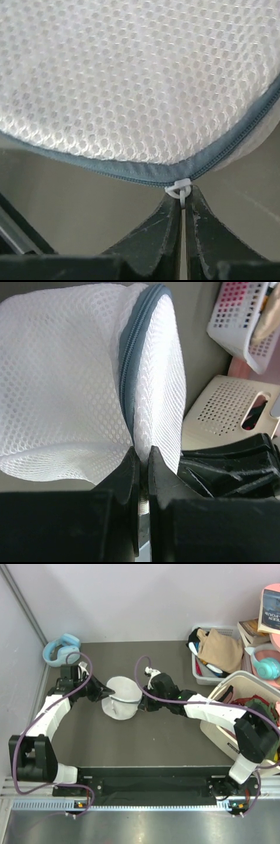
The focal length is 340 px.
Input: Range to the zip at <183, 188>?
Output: 121 millimetres
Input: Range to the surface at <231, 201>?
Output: 253 millimetres
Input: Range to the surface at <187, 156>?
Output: 119 millimetres
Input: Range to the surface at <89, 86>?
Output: 130 millimetres
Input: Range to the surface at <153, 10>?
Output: 130 millimetres
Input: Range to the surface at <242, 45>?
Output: 119 millimetres
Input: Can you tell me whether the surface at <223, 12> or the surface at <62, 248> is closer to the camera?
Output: the surface at <223, 12>
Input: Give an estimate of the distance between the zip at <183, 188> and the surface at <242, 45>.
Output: 56 millimetres
